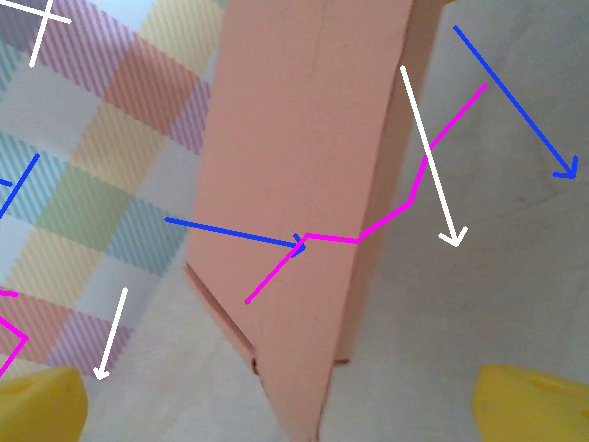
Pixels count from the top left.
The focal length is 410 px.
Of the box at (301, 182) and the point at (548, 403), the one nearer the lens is the point at (548, 403).
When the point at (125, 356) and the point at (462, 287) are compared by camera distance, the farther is the point at (125, 356).
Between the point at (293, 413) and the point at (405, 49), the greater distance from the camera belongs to the point at (293, 413).
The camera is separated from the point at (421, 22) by 9 cm.
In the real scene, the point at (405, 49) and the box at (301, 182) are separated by 5 cm, point to point.
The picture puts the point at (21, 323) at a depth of 51 cm.
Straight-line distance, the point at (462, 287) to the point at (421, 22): 15 cm.
